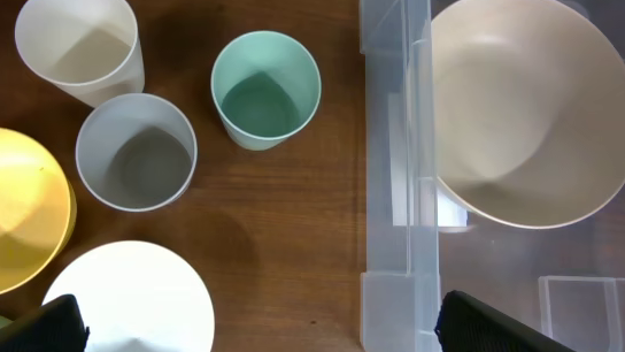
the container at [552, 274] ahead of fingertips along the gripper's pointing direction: 203 mm
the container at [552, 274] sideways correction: Right by 270 mm
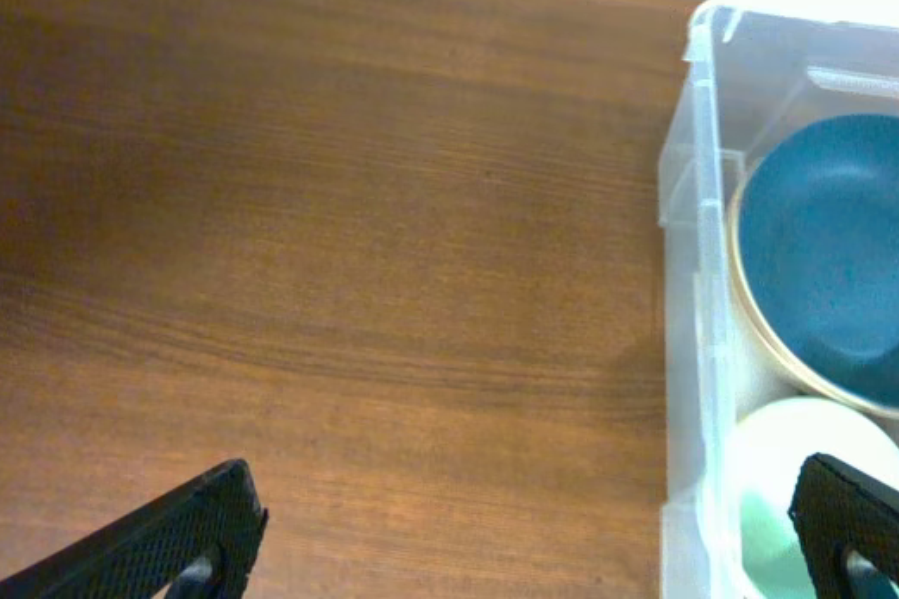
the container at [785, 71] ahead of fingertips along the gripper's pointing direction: 341 mm
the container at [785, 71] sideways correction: Right by 175 mm
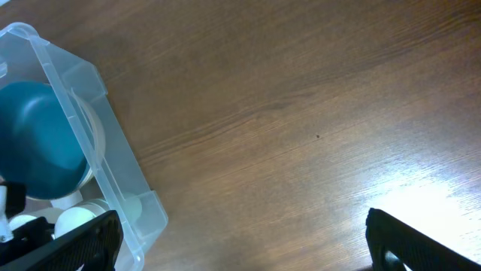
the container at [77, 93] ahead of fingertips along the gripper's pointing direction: 303 mm
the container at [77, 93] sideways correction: Left by 257 mm
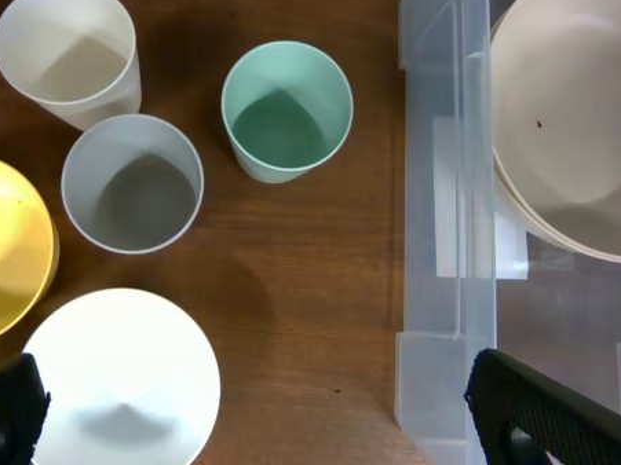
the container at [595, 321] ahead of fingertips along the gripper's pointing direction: 198 mm
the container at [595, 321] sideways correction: Right by 255 mm
